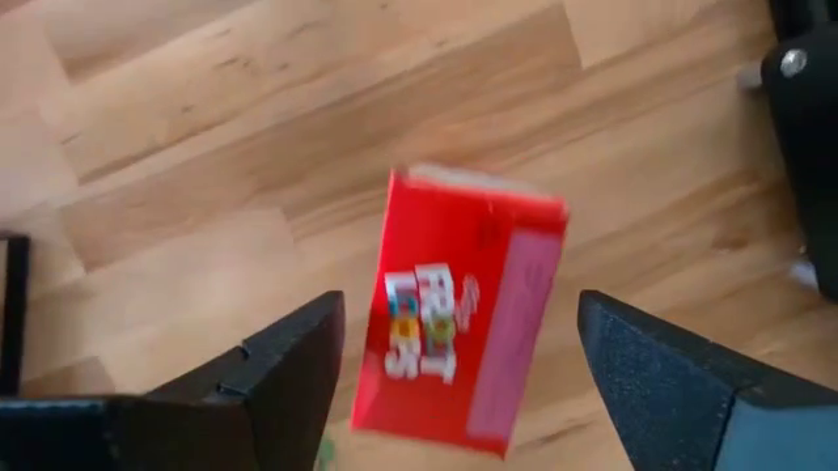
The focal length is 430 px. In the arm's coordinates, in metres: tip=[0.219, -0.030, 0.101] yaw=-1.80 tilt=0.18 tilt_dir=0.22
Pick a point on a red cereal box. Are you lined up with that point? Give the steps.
Red cereal box: pixel (473, 237)
Spot straight below the gripper: (467, 299)
Error right in the picture: about 0.001 m
Error up in the picture: about 0.018 m
Picture right, in the arm's axes = (cos(yaw), sin(yaw)) = (cos(-1.80), sin(-1.80)) = (-0.227, -0.974)
Picture up, in the arm's axes = (-sin(yaw), cos(yaw)) = (0.974, -0.227)
Move = error right * picture right + error up * picture up = 0.001 * (-0.227, -0.974) + 0.018 * (0.974, -0.227) = (0.017, -0.005) m
Goal = tip + move = (0.219, -0.030) + (0.017, -0.005) = (0.236, -0.035) m
Distance to move = sqrt(0.017^2 + (-0.005)^2) = 0.018 m
Lined up (within 0.02 m)? 0.018 < 0.02, so yes
